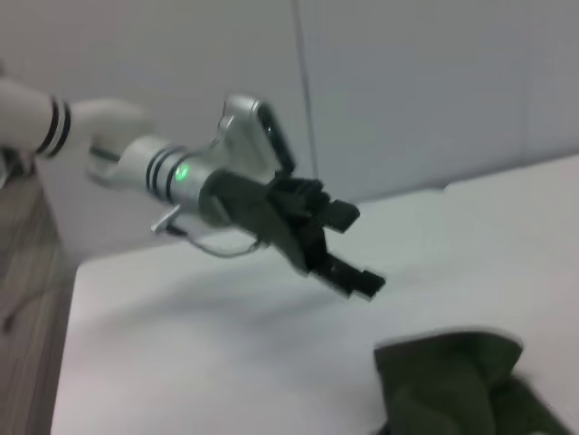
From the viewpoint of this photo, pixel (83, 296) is 27.5 in away.
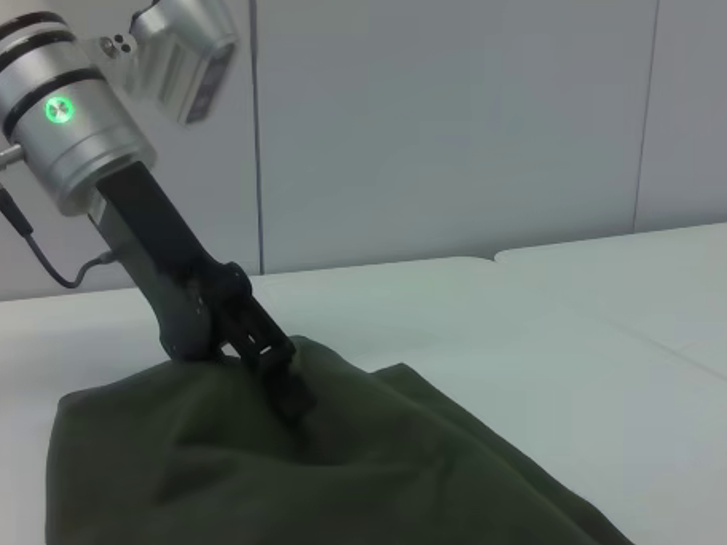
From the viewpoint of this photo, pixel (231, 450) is 19.2 in away.
